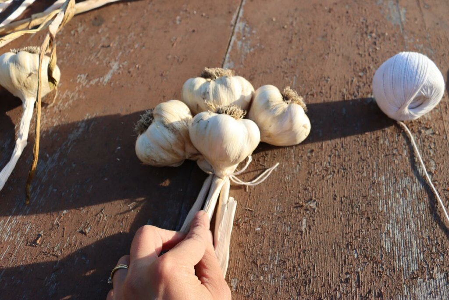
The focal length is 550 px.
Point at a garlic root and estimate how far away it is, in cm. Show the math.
Location: (217, 90)
Opposite edges: (182, 93), (254, 88)
Span in the image = √((254 - 182)² + (93 - 88)²) = 72 px
Real span ≈ 5.9 cm
Depth = focal length · real span / span in the image = 550 · 5.9 / 72 = 45.1 cm
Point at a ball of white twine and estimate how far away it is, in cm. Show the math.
Location: (408, 86)
Opposite edges: (375, 99), (441, 73)
Span in the image = √((441 - 375)² + (99 - 73)²) = 71 px
Real span ≈ 5.9 cm
Depth = focal length · real span / span in the image = 550 · 5.9 / 71 = 45.7 cm
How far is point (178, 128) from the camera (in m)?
0.433
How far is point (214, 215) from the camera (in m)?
0.432
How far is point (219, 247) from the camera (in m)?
0.410
